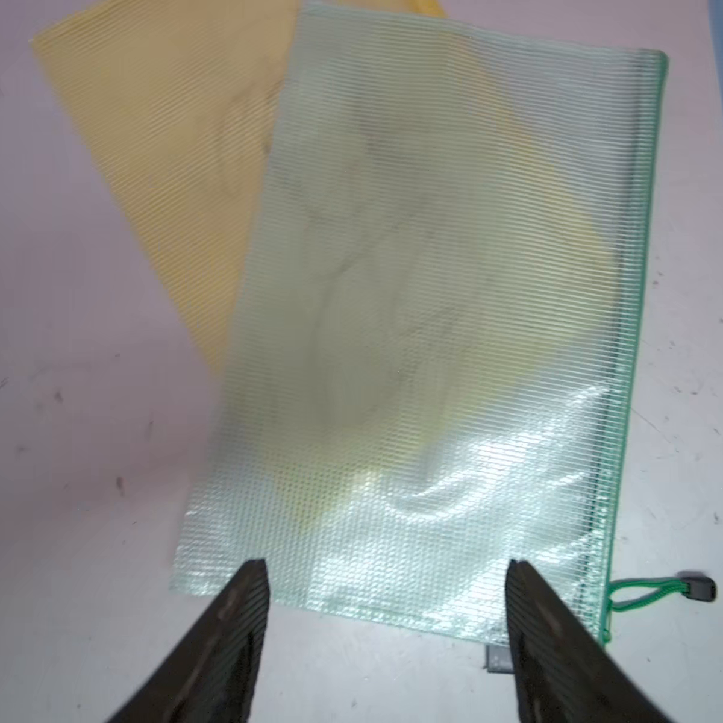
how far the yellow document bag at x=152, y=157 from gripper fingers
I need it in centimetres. 27.7 cm
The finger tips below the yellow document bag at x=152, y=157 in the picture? yes
